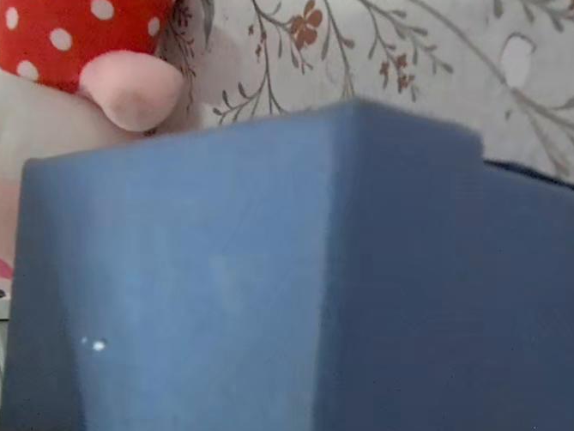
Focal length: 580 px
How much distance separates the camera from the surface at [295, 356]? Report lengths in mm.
70 mm

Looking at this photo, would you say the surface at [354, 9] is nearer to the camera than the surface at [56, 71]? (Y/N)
Y

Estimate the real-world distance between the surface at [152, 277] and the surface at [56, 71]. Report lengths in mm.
172 mm

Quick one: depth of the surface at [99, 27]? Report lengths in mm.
239 mm

